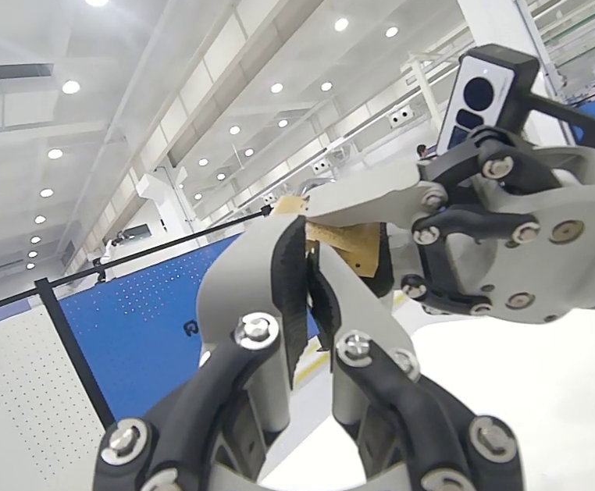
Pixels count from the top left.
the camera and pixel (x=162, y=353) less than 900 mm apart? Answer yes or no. No
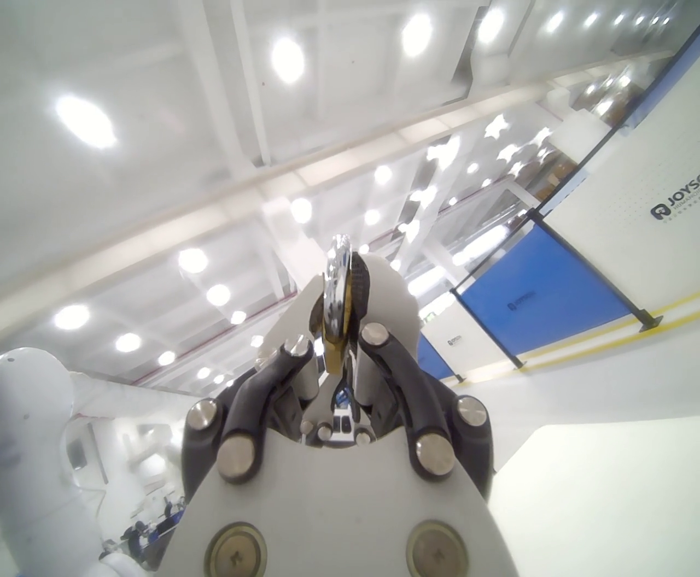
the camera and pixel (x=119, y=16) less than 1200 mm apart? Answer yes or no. No
